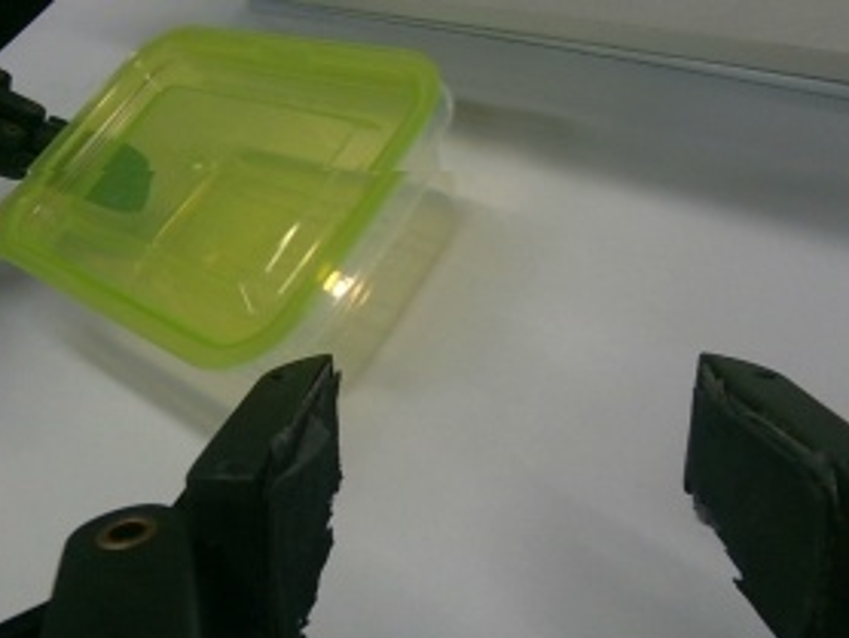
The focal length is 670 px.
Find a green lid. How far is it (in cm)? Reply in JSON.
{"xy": [154, 184], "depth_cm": 23.5}
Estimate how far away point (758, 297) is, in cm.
17.5
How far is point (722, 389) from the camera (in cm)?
8.9
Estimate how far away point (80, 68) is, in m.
0.391
